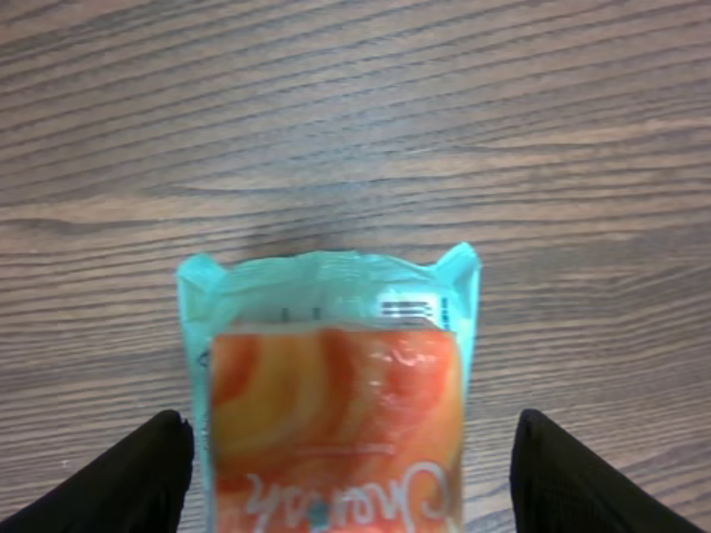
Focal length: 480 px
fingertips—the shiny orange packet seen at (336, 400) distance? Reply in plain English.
From the end effector fingertips to the shiny orange packet seen at (336, 400) it is 0.008 metres.
